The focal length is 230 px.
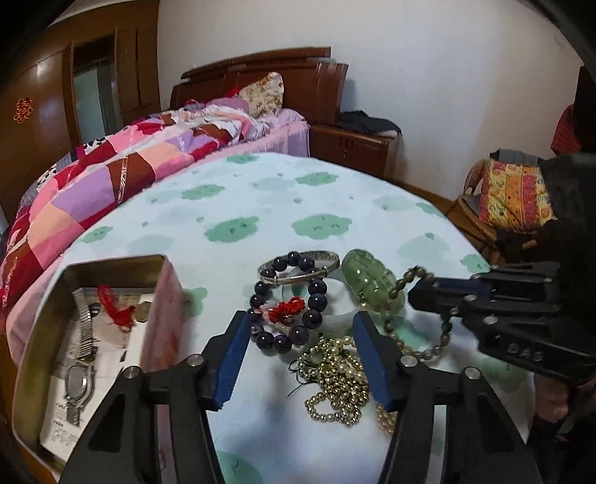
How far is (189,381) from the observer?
6.2 centimetres

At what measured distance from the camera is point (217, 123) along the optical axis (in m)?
1.020

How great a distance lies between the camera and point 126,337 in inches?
5.86

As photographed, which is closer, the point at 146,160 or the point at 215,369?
the point at 215,369

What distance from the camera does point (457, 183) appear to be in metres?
1.335

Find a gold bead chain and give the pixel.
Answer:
(339, 376)

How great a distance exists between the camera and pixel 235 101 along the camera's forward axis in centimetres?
123.7

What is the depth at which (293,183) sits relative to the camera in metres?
0.341

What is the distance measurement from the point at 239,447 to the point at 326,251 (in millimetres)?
174

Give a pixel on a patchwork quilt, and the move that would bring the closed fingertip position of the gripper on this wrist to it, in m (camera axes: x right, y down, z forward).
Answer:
(123, 175), offset (-0.634, -0.326, 0.471)

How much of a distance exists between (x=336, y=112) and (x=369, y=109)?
0.929ft

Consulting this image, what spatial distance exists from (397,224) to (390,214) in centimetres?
2.3

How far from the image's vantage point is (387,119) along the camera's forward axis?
1337 mm

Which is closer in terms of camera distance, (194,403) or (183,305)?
(194,403)

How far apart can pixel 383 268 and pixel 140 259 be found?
0.211 m

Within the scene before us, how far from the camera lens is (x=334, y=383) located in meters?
0.132

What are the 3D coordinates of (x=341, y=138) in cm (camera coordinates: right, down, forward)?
(25.4, -72.6, 126.3)

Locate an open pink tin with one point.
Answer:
(41, 331)

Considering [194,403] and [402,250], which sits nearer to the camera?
[194,403]

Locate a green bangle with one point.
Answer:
(373, 285)

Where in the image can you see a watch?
(80, 365)

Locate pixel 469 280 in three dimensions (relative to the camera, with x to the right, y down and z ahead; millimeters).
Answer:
(119, 17, 129)

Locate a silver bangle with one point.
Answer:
[298, 266]
